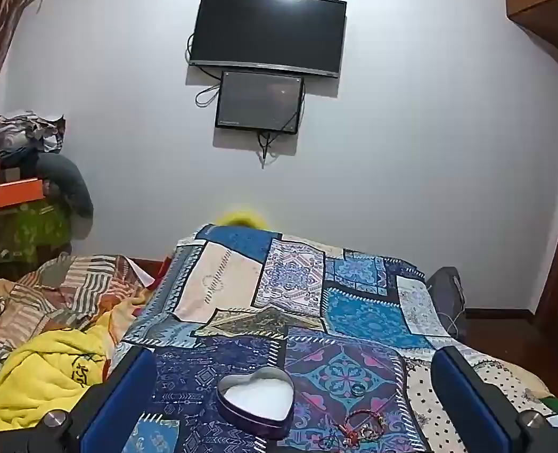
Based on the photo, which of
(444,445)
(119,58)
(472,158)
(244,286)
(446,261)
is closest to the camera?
(444,445)

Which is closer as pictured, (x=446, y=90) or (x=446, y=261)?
(x=446, y=90)

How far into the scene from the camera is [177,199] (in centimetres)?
165.9

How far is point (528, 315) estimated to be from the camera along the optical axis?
1.83 metres

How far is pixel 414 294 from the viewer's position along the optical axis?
90.4 cm

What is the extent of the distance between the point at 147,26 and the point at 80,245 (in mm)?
1296

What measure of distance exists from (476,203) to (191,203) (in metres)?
1.62

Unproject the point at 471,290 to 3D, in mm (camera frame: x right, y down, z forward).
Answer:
(1244, 392, 1827)

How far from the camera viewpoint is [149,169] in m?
1.61

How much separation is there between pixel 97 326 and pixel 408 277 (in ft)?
2.90

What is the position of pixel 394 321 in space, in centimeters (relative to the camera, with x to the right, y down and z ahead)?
(29.8, 24.1, 78.3)

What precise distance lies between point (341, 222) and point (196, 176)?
791 mm

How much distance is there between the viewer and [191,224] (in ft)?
5.55

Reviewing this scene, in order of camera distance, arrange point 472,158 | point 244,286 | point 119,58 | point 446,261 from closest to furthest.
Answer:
point 244,286 < point 119,58 < point 472,158 < point 446,261

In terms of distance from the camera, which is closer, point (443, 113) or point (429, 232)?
point (443, 113)

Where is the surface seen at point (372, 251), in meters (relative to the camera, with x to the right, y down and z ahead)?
(0.516, 0.133, 1.746)

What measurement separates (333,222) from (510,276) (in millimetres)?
1330

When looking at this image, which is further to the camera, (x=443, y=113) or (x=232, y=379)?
(x=443, y=113)

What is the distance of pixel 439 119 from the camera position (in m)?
1.57

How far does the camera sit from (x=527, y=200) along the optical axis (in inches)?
65.96

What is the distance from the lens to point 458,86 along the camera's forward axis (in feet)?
4.99

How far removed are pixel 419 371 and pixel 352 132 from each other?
4.411 ft

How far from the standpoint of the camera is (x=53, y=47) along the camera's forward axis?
140.3 cm
